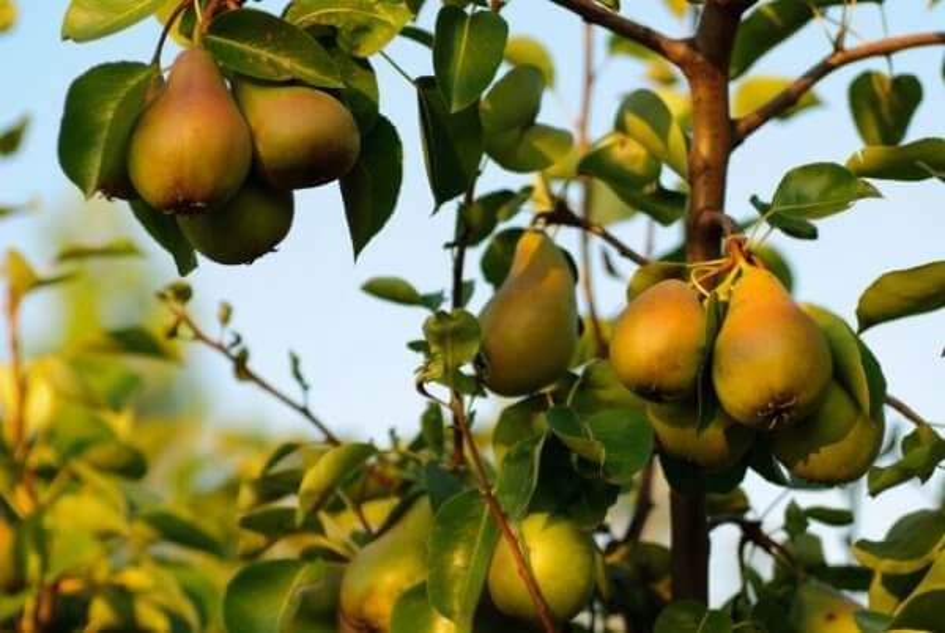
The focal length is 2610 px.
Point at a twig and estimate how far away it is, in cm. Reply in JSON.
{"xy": [249, 372], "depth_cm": 186.9}
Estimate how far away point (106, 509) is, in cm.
201.7
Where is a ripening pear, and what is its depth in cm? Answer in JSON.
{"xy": [531, 320], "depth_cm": 156.6}
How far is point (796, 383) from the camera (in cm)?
139.5
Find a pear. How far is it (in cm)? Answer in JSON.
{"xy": [189, 140], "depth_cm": 131.2}
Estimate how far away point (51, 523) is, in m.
1.99
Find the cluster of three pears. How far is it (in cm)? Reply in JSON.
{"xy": [235, 155], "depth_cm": 132.4}
